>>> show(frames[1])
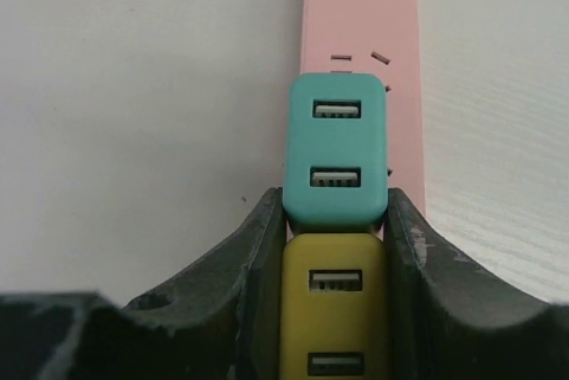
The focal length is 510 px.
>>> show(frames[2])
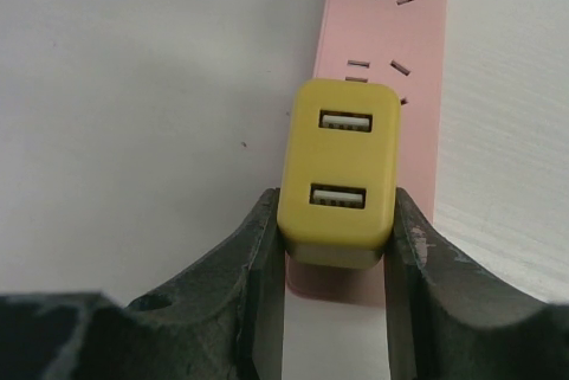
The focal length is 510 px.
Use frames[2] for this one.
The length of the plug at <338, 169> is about 4.4 centimeters.
